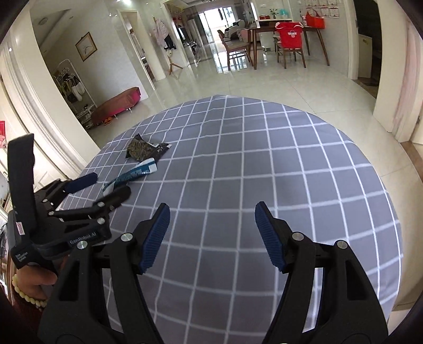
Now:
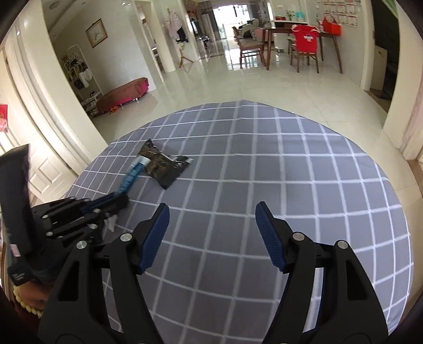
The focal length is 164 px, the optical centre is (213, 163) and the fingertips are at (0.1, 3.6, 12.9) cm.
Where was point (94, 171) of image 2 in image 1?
[92, 168]
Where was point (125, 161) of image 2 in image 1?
[119, 154]
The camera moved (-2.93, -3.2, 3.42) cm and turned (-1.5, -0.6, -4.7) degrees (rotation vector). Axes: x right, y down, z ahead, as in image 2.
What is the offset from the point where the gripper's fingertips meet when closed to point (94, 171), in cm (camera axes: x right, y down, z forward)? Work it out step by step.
Match in image 1: (92, 168)
Lens distortion: too large to triangulate
Estimated depth ≈ 22.9 cm
Right of the camera ≈ -20.5 cm
Down from the camera ≈ 1.4 cm
Offset = (right, down, depth) - fingertips = (-20.5, 1.4, 22.9) - (0.1, 3.6, 12.9) = (-20.6, -2.2, 10.0) cm
Is that point where the fingertips would close? no
